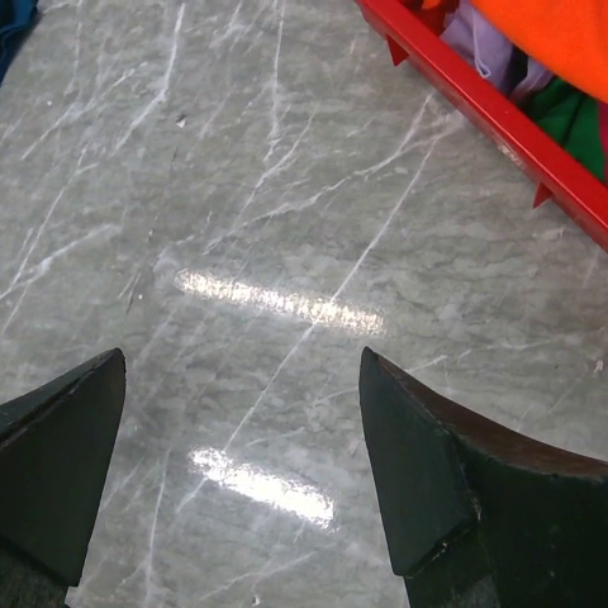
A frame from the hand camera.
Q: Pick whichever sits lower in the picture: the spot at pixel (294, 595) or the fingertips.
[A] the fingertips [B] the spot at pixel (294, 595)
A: B
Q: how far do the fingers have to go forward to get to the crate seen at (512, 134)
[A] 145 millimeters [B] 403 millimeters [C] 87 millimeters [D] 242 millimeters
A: A
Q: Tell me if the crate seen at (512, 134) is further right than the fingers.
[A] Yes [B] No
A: A
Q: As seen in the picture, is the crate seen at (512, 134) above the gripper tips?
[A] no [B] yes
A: B
